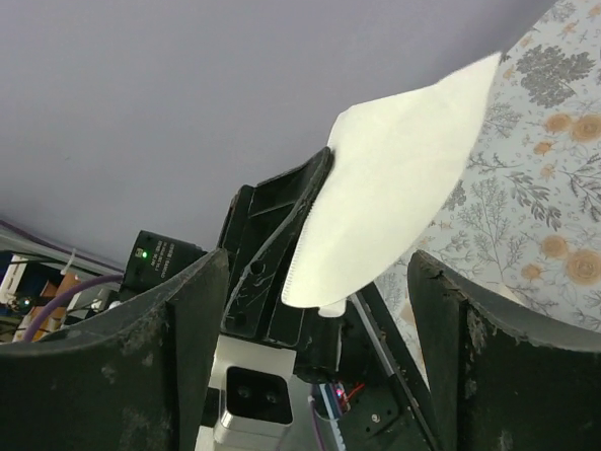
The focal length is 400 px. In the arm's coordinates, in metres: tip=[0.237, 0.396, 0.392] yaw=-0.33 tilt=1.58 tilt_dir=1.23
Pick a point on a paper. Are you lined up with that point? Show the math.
Paper: pixel (401, 146)
Where the gripper would land if lowered vertically: (356, 282)
Gap right in the picture ~ 0.040 m
Gap up in the picture ~ 0.039 m
Picture right, in the arm's axes = (cos(yaw), sin(yaw)) = (cos(-0.33), sin(-0.33)) = (0.946, -0.324)
Picture up, in the arm's axes = (-sin(yaw), cos(yaw)) = (0.324, 0.946)
Move = gap right * picture right + gap up * picture up = 0.040 * (0.946, -0.324) + 0.039 * (0.324, 0.946) = (0.050, 0.024) m
Goal = tip + move = (0.237, 0.396) + (0.050, 0.024) = (0.287, 0.420) m
Distance to move = sqrt(0.050**2 + 0.024**2) = 0.055 m
Lined up (within 0.02 m)? 0.055 >= 0.02, so no
